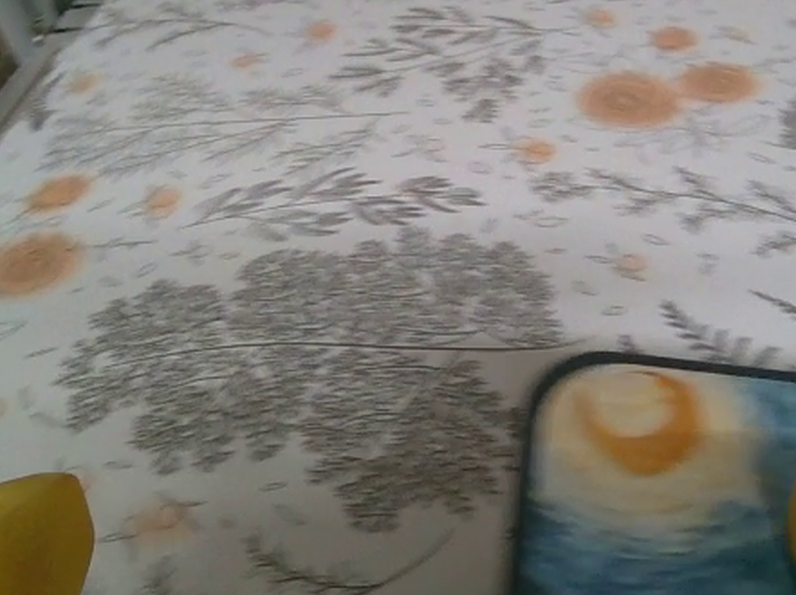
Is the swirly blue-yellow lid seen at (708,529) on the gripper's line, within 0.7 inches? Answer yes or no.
no

